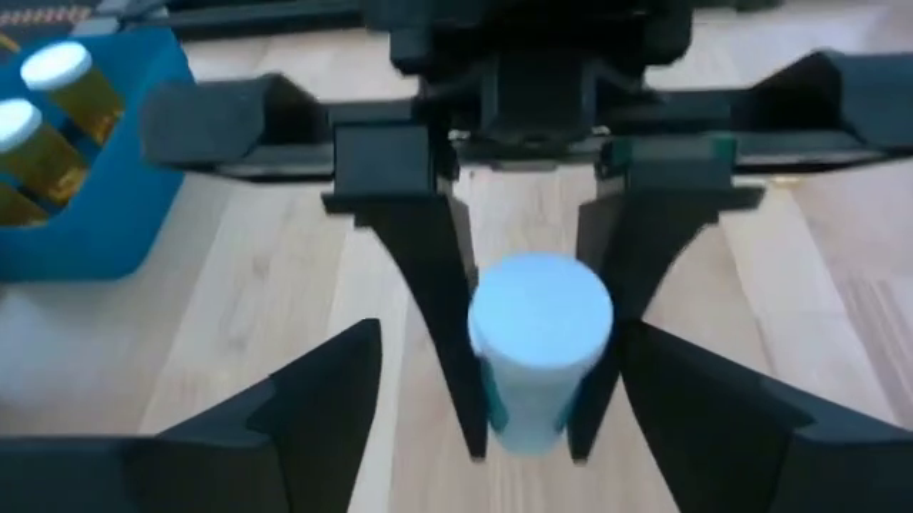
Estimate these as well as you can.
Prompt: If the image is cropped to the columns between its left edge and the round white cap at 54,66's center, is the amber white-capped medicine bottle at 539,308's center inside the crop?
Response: no

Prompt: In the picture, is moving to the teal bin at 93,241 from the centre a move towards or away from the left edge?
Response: towards

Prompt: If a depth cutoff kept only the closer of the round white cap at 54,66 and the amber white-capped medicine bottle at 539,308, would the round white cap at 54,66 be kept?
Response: no

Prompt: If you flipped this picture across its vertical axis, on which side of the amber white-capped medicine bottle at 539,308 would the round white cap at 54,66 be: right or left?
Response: right

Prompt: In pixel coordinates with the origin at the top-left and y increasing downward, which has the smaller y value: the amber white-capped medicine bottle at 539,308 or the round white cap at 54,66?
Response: the round white cap

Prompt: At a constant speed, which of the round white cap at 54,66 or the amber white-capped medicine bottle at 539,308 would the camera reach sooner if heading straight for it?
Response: the amber white-capped medicine bottle

